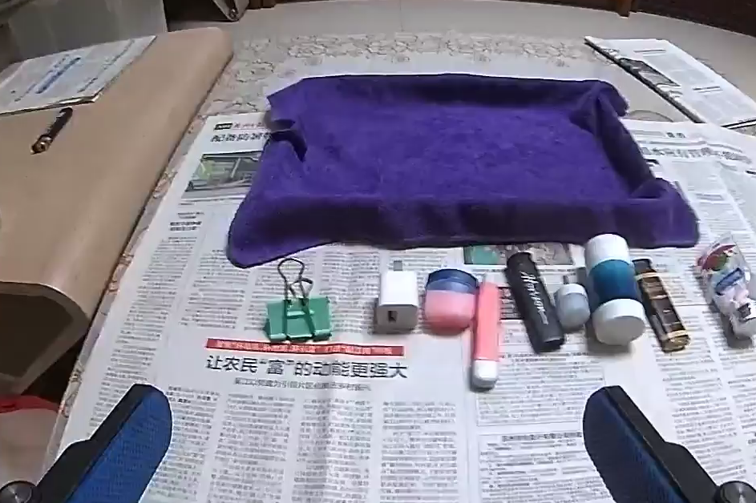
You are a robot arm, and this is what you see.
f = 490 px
Input: If a hook dragged the brown lighter horizontally until it reached the nearer side edge of the picture, would it move left or right?
Output: Right
Input: Suppose a robot must pull the black tube, not push it, so it lines up with the image centre. Which side of the black tube should the gripper hold, right or left?
Output: Left
Input: Sweeping your eyes across from the left edge, would the black tube be seen before or after the midpoint?
Output: After
Input: Which side of centre would the brown lighter appear on in a copy of this photo wrongly mirrored left-to-right once, right or left?
Output: Left
Input: A box must be placed so both the teal-and-white bottle near (611, 297) and the pink jar are to its left in the image. Which one should it sit just beside, the teal-and-white bottle near (611, 297) or the pink jar?
Output: The teal-and-white bottle
Input: In this frame rotated by 180 degrees, is the teal-and-white bottle near (611, 297) to the right or left of the pink jar?
Output: Left
